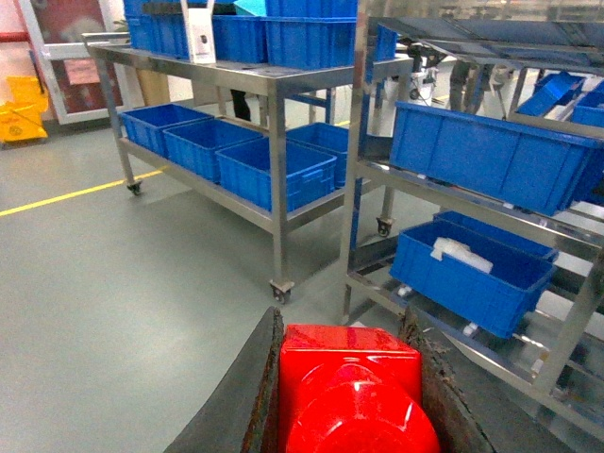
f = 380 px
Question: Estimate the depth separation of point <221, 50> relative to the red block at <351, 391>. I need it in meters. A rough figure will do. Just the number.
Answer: 1.57

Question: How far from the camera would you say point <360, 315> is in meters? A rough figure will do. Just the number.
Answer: 1.56

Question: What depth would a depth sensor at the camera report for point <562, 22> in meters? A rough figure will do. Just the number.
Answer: 0.68

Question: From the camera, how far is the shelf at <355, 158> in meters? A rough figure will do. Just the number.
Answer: 1.12

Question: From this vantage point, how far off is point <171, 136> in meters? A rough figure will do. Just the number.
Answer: 1.83

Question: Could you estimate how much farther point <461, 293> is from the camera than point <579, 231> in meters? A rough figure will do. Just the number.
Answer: 0.37

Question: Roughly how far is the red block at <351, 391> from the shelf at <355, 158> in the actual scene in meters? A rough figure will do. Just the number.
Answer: 1.09

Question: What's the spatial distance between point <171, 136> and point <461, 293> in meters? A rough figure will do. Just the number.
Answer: 1.47

